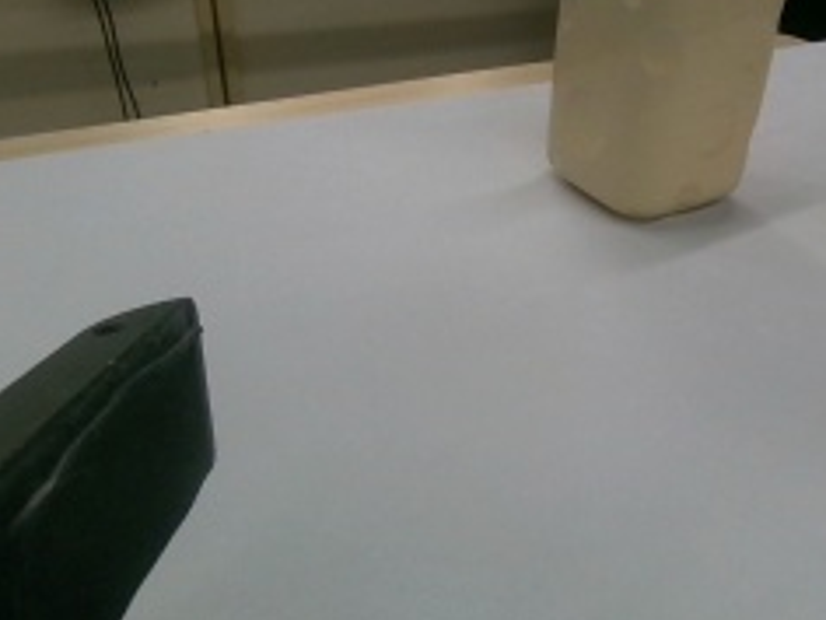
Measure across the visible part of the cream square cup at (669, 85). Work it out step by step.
True span ≈ 9.5 cm
Opposite edges: (554, 73), (760, 96)
Apparent span = √((760 − 554)² + (96 − 73)²) = 207 px
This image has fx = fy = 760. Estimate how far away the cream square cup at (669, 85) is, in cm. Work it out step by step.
Distance = focal length × true span ÷ apparent span = 760 × 9.5 ÷ 207 = 34.9 cm
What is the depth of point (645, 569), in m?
0.201
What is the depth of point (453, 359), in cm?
27.1
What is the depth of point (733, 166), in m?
0.369
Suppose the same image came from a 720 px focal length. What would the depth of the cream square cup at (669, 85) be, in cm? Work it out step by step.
Distance = focal length × true span ÷ apparent span = 720 × 9.5 ÷ 207 = 33.0 cm
